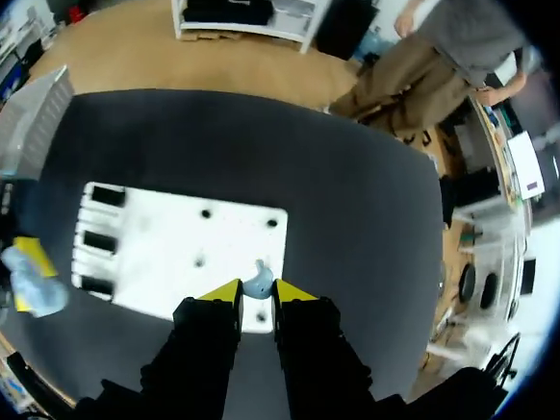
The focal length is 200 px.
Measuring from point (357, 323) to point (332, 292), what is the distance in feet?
0.247

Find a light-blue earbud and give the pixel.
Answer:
(258,289)

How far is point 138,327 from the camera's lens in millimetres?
188

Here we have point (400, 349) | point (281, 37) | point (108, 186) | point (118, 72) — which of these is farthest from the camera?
point (281, 37)

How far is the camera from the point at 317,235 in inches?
10.74

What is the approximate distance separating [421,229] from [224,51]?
5.639ft

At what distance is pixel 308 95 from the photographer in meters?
1.266

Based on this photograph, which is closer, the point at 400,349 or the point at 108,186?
the point at 108,186

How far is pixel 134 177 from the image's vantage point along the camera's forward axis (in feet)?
0.739

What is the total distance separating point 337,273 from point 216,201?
0.190 metres

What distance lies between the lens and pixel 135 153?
231mm

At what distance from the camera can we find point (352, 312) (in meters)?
0.264

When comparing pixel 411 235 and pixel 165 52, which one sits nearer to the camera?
pixel 411 235

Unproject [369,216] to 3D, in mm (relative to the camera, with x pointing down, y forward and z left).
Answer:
(11, 300, -140)

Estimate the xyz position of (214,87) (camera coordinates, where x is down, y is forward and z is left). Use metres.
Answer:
(-0.807, 1.116, 0.421)

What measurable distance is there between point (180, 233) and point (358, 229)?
0.247 metres

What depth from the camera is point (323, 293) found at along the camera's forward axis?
0.259 metres

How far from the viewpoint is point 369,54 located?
1243 mm
